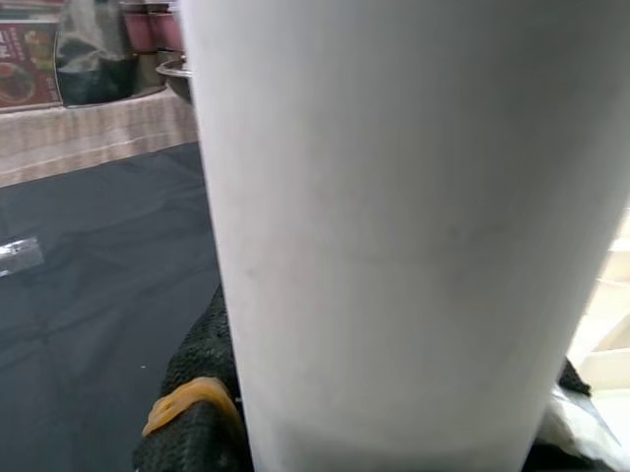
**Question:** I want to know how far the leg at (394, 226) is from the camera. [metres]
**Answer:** Maybe 0.045 m.

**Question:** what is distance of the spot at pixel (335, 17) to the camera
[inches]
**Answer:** Around 1.5 in.

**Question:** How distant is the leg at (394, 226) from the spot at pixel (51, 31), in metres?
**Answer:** The distance is about 1.094 m.

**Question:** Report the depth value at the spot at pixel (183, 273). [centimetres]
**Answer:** It's roughly 33.5 cm from the lens.

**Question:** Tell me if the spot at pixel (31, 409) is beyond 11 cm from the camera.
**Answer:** Yes.

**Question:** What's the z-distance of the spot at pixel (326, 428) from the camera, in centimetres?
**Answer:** It's about 6.1 cm away.

